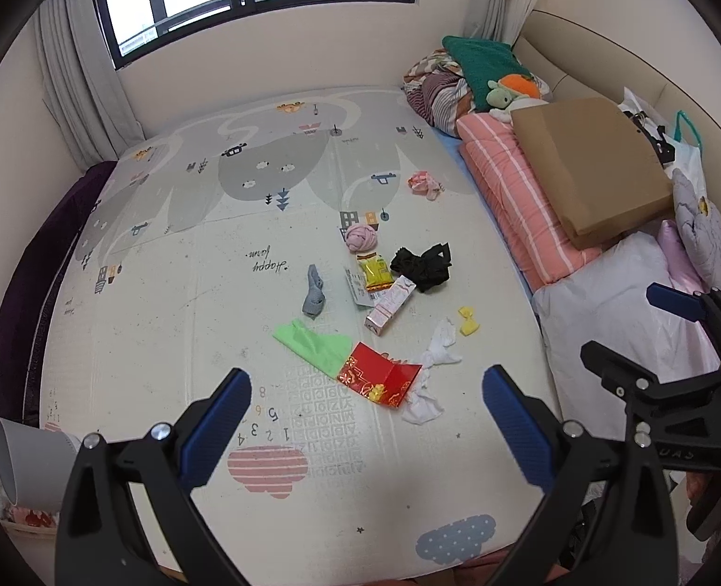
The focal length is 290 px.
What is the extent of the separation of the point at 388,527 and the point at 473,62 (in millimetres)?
1392

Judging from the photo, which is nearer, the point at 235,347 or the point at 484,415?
the point at 484,415

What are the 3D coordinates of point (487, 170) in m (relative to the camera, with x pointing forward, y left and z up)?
(0.677, -0.342, 0.333)

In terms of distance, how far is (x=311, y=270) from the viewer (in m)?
0.637

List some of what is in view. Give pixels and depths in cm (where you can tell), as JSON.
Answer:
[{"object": "grey bin", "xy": [24, 468]}, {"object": "printed play mat", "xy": [176, 277], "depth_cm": 63.8}, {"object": "yellow snack bag", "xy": [374, 273], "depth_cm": 61.7}, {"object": "pink carton", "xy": [390, 305], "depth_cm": 55.6}, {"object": "yellow scrap", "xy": [469, 320], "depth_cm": 58.6}, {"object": "cardboard box", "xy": [593, 164], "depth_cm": 40.7}]

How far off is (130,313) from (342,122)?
973mm

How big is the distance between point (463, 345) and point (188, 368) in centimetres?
59.4

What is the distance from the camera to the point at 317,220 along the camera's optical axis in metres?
0.710

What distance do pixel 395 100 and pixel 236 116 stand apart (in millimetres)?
734

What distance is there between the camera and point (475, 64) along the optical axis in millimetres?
755

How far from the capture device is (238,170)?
83.9 cm

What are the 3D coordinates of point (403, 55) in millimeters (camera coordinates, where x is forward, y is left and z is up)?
(1019, -198, 1135)

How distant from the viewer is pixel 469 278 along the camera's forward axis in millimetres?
635

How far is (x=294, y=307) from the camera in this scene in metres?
0.606

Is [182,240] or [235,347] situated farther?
[182,240]

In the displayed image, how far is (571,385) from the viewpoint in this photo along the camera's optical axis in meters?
0.430

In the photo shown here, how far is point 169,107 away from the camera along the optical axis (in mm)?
1019
